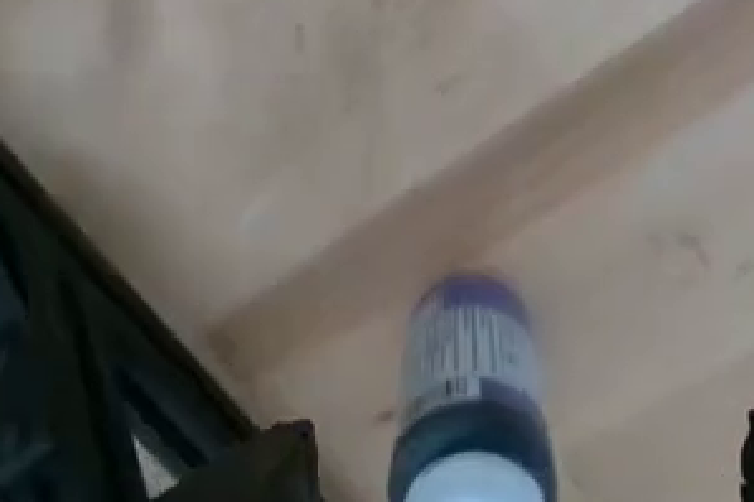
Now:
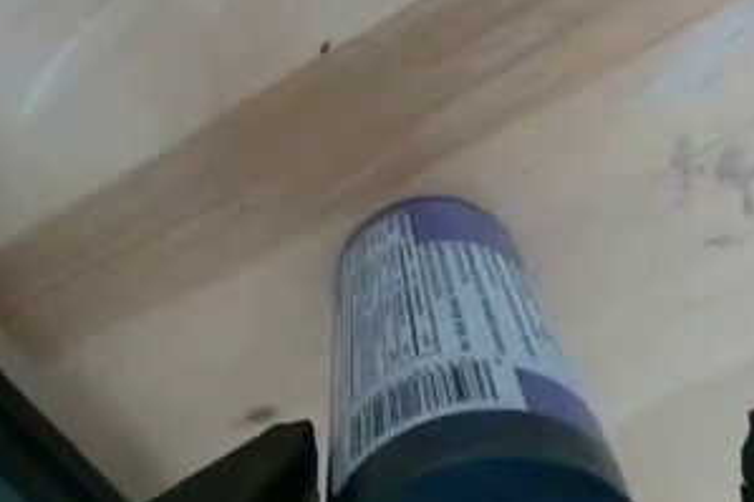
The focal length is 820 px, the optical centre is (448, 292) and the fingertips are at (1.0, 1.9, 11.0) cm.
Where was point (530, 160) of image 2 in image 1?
[545, 242]
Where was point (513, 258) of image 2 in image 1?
[510, 311]
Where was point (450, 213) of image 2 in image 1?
[472, 285]
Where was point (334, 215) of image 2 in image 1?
[415, 286]
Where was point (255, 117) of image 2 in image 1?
[369, 230]
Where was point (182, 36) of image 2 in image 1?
[325, 185]
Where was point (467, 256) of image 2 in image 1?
[471, 314]
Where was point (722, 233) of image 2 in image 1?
[686, 279]
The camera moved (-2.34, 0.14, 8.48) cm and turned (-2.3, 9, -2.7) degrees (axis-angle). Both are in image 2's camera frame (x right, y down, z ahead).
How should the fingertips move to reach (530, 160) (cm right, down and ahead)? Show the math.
Match in image 1: (545, 242)
Lens distortion: small
Corrected for the turn = (545, 242) rotated by (2.3, -9, 2.7) degrees = (419, 211)
Disparity in x = 419 - 530 = -111 px
Pixels from centre = 419 - 448 = -29 px
Depth = (focal length * move right - pixels from centre * move ahead) / disparity = (820 * (-2.34) - (-29) * 8.48) / (-111) = (-1918.8 - (-245.92)) / (-111) = -1672.88 / (-111) = 15.1 cm
Right of the camera = (x - centre x) * depth / focal length = (530 - 448) * 15.1 / 820 = 1.5 cm
Down from the camera = (y - centre y) * depth / focal length = (160 - 292) * 15.1 / 820 = -2.4 cm
From the fingertips = (right, down, depth) - fingertips = (1.5, -2.4, 15.1) - (1.0, 1.9, 11.0) = (0.5, -4.3, 4.1) cm
If I closed now, would that point be between the fingertips? no
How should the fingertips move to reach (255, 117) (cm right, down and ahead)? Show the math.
Match in image 1: (369, 230)
Lens distortion: small
Corrected for the turn = (369, 230) rotated by (2.3, -9, 2.7) degrees = (239, 188)
Disparity in y = 188 - 117 = 71 px
Pixels from centre = 188 - 292 = -104 px
Depth = (focal length * move down - pixels from centre * move ahead) / disparity = (820 * 0.14 - (-104) * 8.48) / 71 = (114.8 - (-881.92)) / 71 = 996.72 / 71 = 14.0 cm
Right of the camera = (x - centre x) * depth / focal length = (255 - 448) * 14.0 / 820 = -3.3 cm
Down from the camera = (y - centre y) * depth / focal length = (117 - 292) * 14.0 / 820 = -3.0 cm
From the fingertips = (right, down, depth) - fingertips = (-3.3, -3.0, 14.0) - (1.0, 1.9, 11.0) = (-4.3, -4.9, 3.0) cm
If I closed now, would that point be between the fingertips? no
